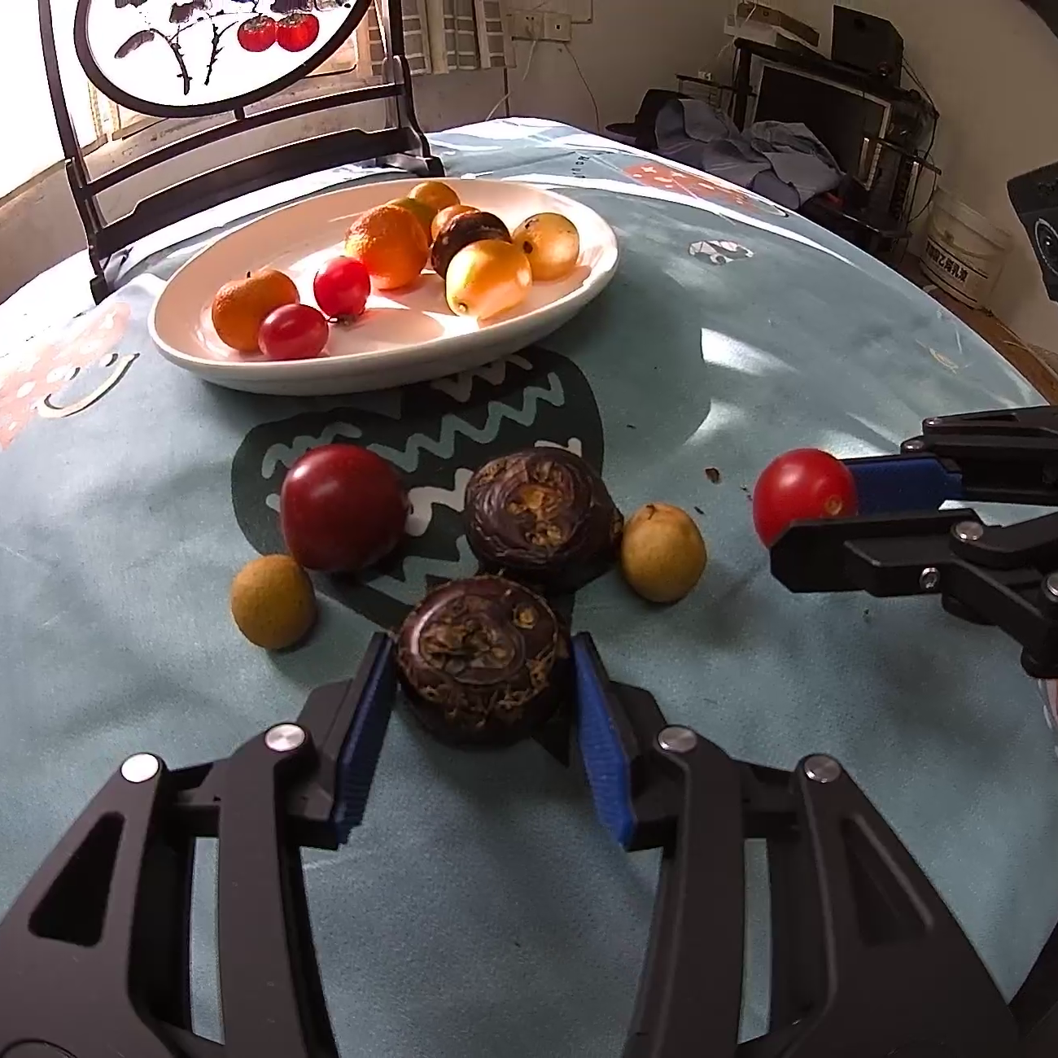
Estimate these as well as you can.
I'd like to know the width of the red fruit at 341,497. In millimetres, please.
37 millimeters.
The small yellow fruit at 662,548 — depth (millimetres)?
127 millimeters.
Which of the two, the red fruit at 341,497 or the white plate at 400,332, is further from the camera?
The white plate.
